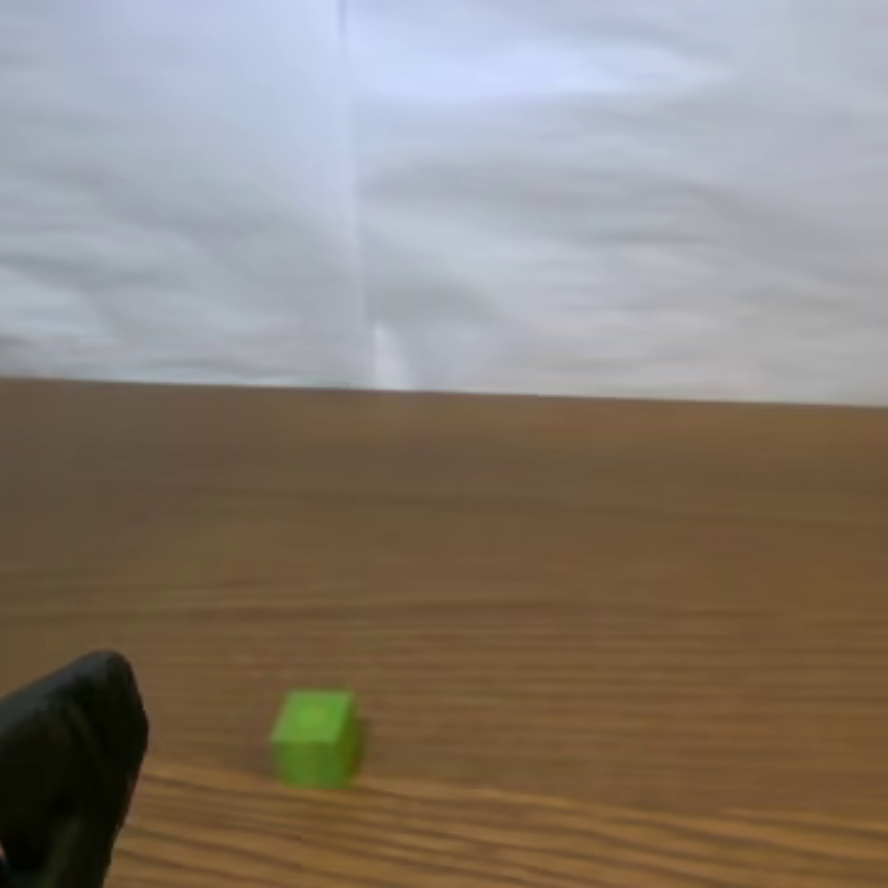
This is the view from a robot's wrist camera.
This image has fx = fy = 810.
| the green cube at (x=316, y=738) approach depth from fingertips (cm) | 14.9 |
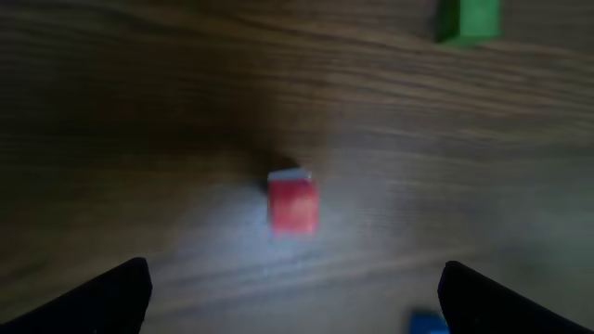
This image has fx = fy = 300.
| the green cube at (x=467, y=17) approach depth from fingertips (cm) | 15.8 |
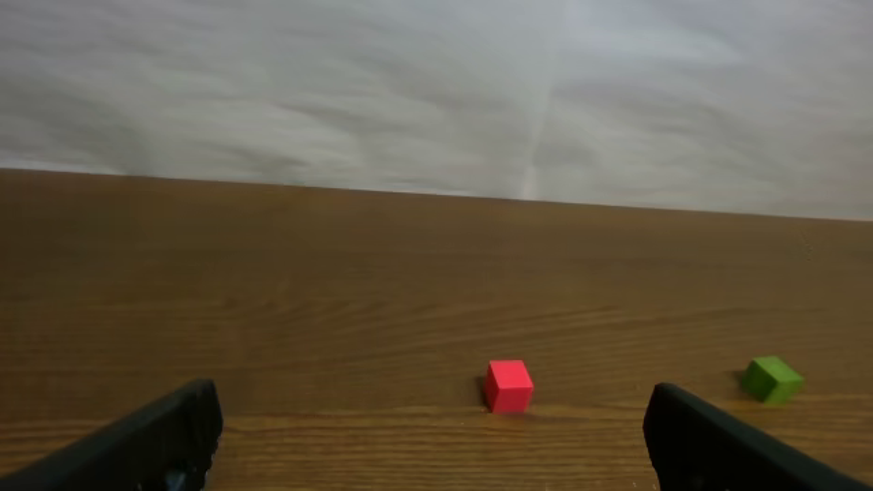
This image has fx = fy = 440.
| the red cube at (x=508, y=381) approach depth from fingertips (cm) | 16.9 |
